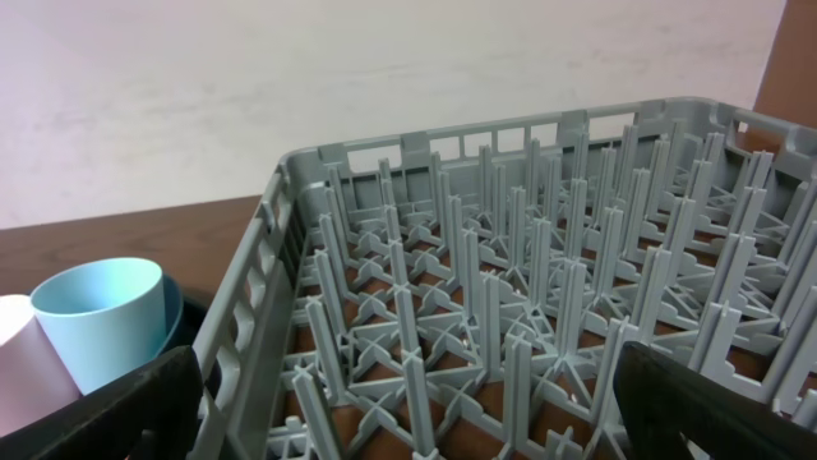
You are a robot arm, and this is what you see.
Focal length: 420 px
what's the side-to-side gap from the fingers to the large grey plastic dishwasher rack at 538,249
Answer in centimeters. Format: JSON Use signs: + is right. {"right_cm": 10.1}
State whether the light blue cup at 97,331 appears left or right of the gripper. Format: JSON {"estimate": "left"}
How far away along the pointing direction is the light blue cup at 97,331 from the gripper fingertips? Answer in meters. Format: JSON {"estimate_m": 0.136}
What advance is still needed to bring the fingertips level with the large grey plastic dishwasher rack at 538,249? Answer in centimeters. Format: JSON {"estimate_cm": 21.3}
